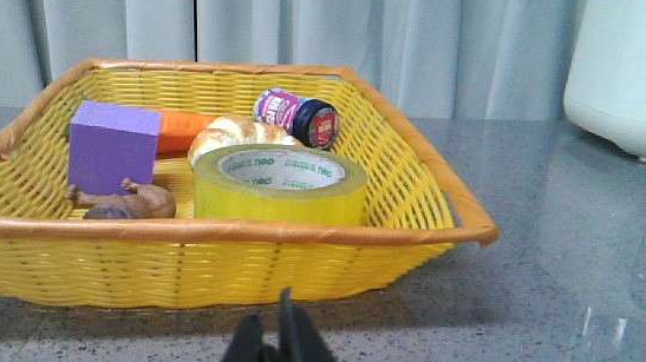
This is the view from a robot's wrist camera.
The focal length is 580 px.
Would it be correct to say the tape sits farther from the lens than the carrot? no
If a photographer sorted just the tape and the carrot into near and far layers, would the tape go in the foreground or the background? the foreground
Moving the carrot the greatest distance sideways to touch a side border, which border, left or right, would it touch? right
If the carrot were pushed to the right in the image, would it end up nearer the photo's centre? yes
